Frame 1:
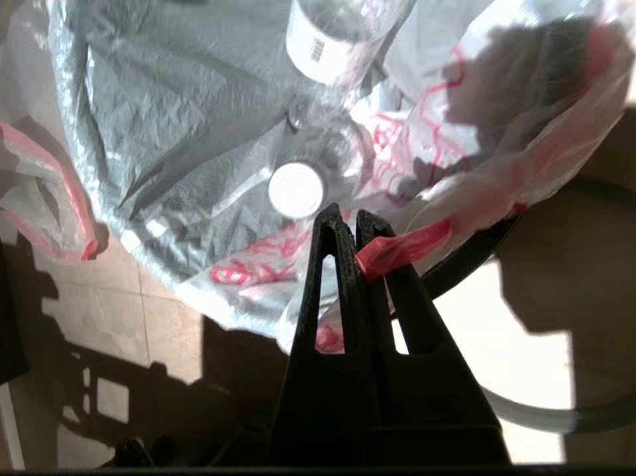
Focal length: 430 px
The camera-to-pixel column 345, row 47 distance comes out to 259 millimetres.
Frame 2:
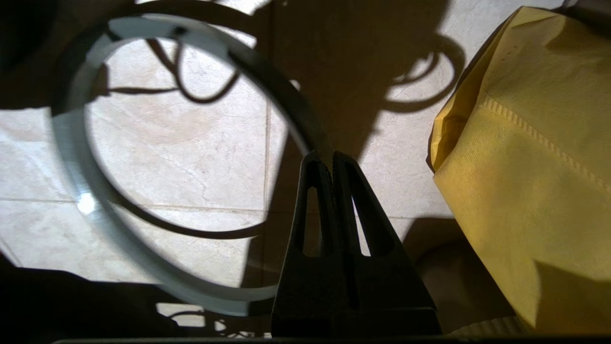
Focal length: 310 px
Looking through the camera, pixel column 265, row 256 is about 407 millimetres away.
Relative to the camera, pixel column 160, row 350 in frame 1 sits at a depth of 635 millimetres.
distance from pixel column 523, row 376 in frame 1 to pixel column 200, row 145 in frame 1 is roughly 398 millimetres
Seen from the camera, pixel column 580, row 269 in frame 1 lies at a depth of 408 millimetres.
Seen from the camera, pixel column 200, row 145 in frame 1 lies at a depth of 286 millimetres.
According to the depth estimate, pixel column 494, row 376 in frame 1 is 463 millimetres from the camera.
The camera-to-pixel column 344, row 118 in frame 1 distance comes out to 345 millimetres.
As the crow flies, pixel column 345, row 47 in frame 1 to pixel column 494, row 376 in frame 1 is 379 millimetres.
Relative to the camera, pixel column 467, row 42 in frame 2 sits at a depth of 248 millimetres.
